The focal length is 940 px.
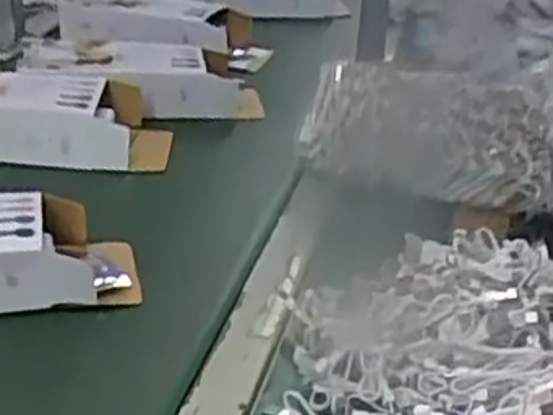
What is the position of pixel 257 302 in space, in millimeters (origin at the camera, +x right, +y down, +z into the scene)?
(-14, 70, 685)

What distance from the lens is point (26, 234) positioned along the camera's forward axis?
65.2 centimetres

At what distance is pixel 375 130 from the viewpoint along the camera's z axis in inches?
31.89

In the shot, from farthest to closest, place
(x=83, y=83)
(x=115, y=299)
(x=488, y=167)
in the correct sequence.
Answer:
(x=83, y=83), (x=488, y=167), (x=115, y=299)

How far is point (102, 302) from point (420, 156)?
305mm

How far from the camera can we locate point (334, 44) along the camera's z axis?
1.435m

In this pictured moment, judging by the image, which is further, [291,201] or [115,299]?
[291,201]

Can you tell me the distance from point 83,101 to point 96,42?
168mm

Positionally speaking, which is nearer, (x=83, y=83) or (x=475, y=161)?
(x=475, y=161)

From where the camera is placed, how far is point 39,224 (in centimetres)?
67.2

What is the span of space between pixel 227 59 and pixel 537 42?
441mm

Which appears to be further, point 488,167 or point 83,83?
point 83,83

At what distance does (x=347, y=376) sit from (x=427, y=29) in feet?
2.910

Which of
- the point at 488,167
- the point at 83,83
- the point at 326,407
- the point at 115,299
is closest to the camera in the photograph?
the point at 326,407

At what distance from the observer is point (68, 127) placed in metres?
0.871

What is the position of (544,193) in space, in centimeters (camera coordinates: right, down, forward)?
(23.0, -1.2, 79.7)

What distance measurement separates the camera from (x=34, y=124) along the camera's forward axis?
0.862 meters

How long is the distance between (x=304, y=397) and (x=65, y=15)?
2.458 ft

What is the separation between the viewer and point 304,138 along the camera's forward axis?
0.851 metres

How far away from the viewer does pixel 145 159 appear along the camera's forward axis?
0.900 metres

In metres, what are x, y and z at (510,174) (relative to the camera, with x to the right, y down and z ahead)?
(0.199, -0.028, 0.795)

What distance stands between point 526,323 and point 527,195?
0.287 metres

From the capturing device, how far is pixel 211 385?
1.931 feet
